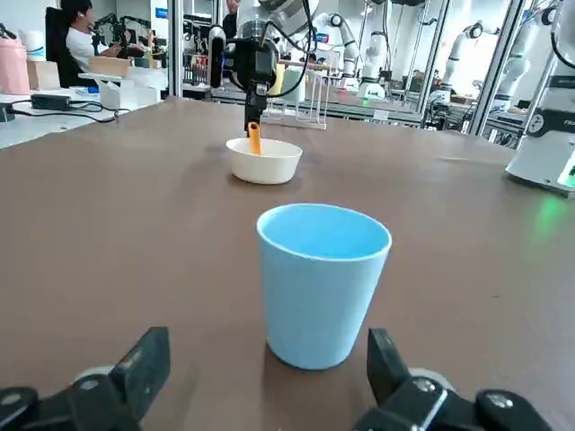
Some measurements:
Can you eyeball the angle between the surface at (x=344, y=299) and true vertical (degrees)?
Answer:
7
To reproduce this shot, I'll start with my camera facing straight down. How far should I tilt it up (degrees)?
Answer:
67
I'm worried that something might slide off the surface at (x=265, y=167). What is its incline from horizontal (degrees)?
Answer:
78
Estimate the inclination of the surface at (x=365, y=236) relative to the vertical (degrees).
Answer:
14
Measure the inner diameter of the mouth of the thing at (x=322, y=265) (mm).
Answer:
68
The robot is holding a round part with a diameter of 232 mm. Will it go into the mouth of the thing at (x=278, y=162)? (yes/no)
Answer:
no
